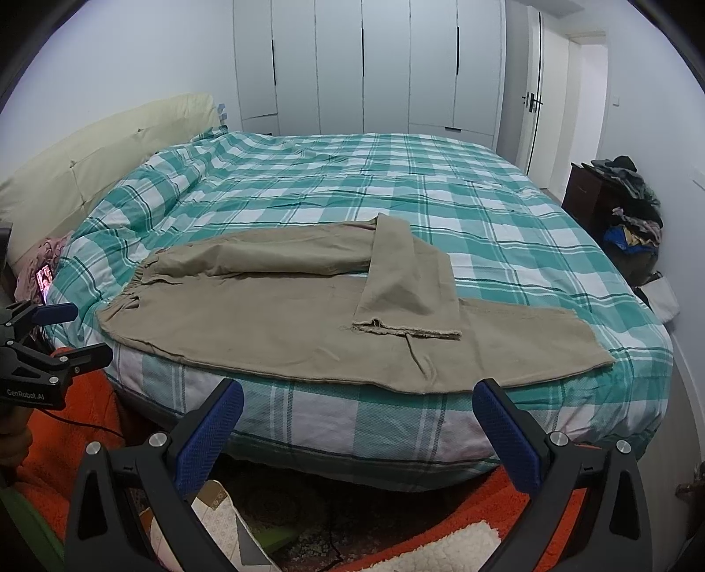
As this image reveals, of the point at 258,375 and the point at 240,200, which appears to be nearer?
the point at 258,375

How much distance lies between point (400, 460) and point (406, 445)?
0.086 ft

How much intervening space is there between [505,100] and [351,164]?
196.1 cm

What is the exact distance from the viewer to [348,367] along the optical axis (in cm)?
30.1

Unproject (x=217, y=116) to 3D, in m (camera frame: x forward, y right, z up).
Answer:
(1.387, -0.963, 1.287)

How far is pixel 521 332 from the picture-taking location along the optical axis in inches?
13.79

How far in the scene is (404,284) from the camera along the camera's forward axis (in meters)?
0.398

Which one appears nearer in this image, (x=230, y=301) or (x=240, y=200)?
(x=230, y=301)

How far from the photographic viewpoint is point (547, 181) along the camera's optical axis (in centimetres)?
220.8

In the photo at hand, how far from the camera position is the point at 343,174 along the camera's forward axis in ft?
2.921

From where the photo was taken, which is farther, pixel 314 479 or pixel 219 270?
pixel 314 479

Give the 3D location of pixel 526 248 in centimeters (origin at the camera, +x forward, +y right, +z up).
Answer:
(53.2, 39.5, 12.1)

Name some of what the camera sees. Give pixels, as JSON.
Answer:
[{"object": "full cream headboard", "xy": [101, 149]}, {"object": "dark cabinet", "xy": [586, 188]}]

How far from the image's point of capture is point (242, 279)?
476mm

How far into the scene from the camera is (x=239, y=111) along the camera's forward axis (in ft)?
6.226

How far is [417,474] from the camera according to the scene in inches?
11.64

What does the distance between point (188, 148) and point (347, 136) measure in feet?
3.126

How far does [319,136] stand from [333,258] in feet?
4.703
